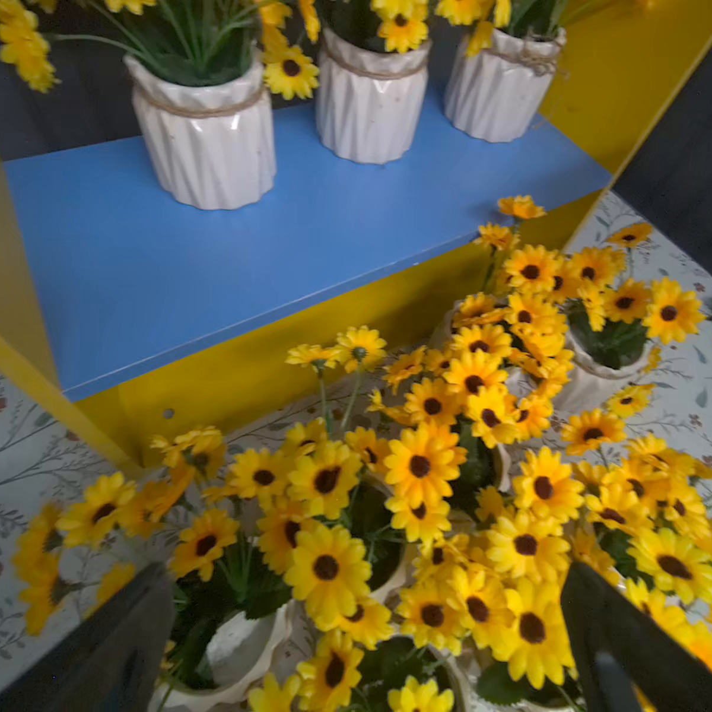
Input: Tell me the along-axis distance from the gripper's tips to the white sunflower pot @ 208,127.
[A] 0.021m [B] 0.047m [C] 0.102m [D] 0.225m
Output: D
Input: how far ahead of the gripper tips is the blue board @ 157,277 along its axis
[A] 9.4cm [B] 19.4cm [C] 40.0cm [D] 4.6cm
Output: B
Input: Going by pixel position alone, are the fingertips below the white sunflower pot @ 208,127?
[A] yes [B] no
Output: A
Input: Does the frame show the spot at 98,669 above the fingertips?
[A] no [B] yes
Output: A
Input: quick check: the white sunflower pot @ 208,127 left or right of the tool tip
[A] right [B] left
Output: B
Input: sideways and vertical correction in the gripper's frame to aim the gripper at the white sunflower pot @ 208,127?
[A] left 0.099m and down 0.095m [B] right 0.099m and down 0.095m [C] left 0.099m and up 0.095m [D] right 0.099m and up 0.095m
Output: C
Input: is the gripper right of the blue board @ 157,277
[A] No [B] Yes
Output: B
